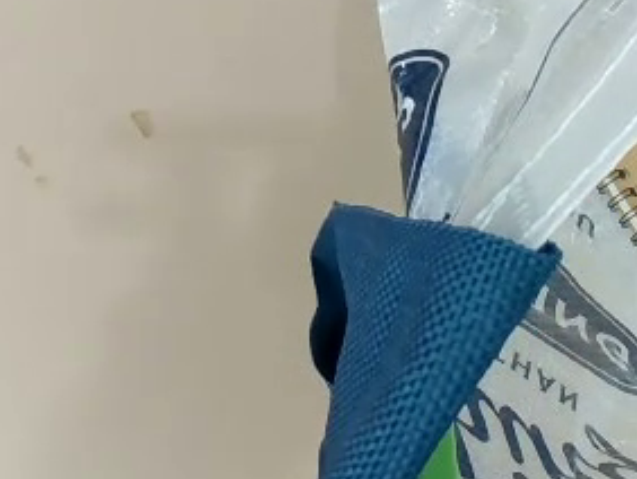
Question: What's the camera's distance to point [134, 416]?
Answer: Judging by eye, point [134, 416] is 374 millimetres from the camera.

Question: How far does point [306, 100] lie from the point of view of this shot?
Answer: Point [306, 100] sits 349 millimetres from the camera.

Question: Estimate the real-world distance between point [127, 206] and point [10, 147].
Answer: The direct distance between point [127, 206] and point [10, 147] works out to 64 millimetres.

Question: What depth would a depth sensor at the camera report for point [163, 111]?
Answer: The z-distance from the camera to point [163, 111] is 355 millimetres.

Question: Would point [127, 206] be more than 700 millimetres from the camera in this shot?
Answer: No.

